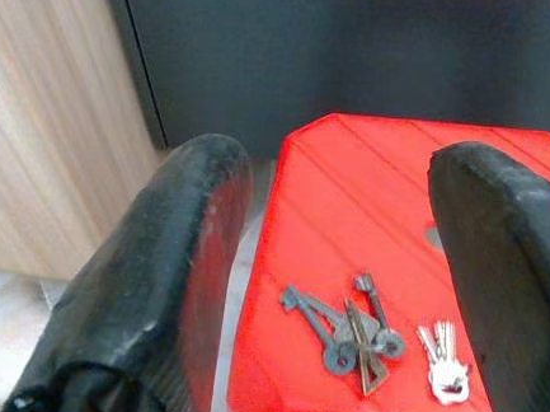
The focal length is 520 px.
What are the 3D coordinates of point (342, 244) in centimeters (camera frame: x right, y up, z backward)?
(4.8, -2.7, -36.4)

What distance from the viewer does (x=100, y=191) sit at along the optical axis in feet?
2.16

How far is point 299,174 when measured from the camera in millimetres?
418

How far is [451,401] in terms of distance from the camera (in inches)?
10.90

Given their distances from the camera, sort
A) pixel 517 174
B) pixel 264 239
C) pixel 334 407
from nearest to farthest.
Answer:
pixel 517 174 < pixel 334 407 < pixel 264 239

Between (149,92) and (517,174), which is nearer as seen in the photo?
(517,174)

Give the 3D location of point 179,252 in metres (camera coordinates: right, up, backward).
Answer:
(-0.011, -0.005, -0.063)

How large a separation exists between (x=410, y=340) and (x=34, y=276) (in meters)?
0.63

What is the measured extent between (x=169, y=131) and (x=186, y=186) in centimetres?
67.6

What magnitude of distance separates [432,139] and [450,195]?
365mm

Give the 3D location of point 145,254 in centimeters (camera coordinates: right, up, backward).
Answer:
(-1.5, -0.6, -6.3)

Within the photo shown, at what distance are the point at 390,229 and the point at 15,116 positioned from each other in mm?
383

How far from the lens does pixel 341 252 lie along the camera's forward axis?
359 millimetres

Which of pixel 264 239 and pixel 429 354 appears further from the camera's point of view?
pixel 264 239

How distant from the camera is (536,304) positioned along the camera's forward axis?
60mm

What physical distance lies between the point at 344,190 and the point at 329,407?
17.3 cm

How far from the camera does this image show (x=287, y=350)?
308mm

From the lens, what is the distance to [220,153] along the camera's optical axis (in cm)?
8.6

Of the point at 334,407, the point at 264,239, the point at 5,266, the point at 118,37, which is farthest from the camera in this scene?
the point at 5,266

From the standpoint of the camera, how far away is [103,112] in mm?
637

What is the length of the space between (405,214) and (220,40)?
33.8 cm

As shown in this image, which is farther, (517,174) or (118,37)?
(118,37)

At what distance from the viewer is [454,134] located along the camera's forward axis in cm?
43.5
